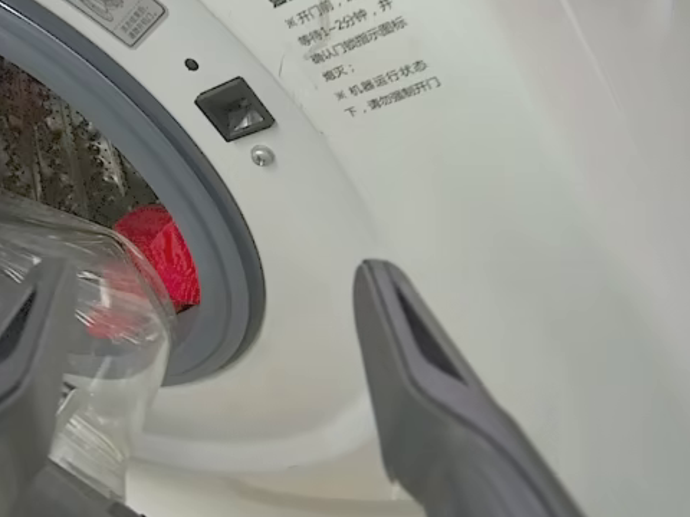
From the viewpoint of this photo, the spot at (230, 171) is 273 mm away.
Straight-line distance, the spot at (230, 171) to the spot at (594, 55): 131 mm.
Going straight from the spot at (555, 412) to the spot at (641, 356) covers 58 mm.
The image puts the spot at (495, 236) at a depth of 238 mm.
